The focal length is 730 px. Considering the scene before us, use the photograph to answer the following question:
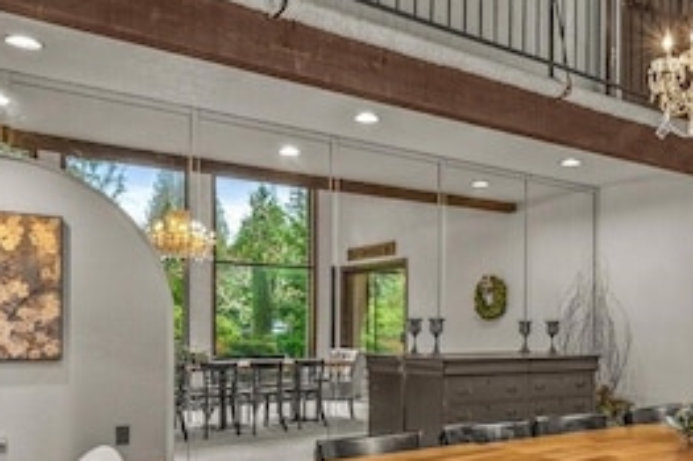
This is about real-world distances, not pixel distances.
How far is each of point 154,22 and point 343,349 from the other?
9.57 ft

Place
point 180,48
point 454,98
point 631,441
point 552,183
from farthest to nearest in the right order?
1. point 552,183
2. point 454,98
3. point 180,48
4. point 631,441

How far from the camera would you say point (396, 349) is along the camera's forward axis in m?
6.05

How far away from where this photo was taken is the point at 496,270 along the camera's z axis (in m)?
7.24

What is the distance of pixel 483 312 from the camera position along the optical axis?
728 centimetres

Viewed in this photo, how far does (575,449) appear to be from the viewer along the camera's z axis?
2.67m

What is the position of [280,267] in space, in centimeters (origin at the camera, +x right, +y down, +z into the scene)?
(-48, 30, 549)

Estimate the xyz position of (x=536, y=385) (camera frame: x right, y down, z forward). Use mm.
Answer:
(1588, 1311, 5917)

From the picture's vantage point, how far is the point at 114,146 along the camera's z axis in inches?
195

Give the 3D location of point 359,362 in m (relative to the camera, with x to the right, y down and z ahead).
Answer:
(0.11, 1.07, 5.77)

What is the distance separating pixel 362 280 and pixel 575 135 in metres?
1.94

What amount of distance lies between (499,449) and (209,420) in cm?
281

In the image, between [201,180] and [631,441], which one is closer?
[631,441]

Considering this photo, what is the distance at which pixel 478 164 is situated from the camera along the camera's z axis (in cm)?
651

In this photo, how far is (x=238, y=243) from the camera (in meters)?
5.31

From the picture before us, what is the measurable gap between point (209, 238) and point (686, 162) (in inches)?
158

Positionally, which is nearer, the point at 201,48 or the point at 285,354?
the point at 201,48

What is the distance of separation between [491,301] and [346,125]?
112 inches

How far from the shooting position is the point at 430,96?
4.61m

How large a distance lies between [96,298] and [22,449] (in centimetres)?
115

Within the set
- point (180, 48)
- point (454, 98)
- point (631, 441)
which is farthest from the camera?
point (454, 98)

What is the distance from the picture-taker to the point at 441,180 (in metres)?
6.47
